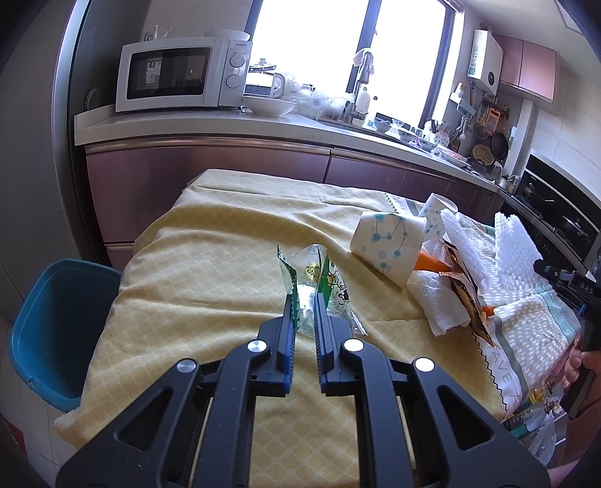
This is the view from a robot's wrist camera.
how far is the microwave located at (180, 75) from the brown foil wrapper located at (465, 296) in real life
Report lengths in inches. 33 inches
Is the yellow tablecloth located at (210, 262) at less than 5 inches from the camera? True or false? false
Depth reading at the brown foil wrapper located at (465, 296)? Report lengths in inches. 7 inches
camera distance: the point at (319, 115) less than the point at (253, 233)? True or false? false
